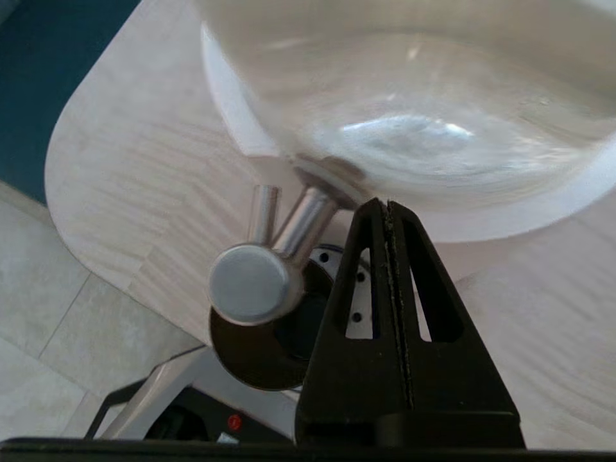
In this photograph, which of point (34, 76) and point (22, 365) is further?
point (22, 365)

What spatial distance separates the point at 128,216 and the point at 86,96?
0.16 m

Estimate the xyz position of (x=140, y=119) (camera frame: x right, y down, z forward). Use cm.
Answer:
(-18.0, -12.1, 46.5)

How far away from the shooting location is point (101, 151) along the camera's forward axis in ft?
1.53

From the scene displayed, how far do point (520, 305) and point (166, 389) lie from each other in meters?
0.77

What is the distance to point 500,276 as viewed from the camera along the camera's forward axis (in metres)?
0.35

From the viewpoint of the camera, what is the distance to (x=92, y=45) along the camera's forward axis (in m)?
0.94

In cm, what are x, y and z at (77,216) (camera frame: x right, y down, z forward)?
(-23.9, -1.5, 45.2)

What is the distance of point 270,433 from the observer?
2.713ft

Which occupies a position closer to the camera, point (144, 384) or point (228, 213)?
point (228, 213)

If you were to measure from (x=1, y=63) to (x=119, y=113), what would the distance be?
2.479 feet

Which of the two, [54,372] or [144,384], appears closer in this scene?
[144,384]

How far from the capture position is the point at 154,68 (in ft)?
1.57

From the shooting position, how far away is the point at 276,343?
222 mm

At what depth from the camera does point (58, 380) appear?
4.007 ft

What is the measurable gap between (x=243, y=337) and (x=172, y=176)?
0.26 metres

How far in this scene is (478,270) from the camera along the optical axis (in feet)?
1.16
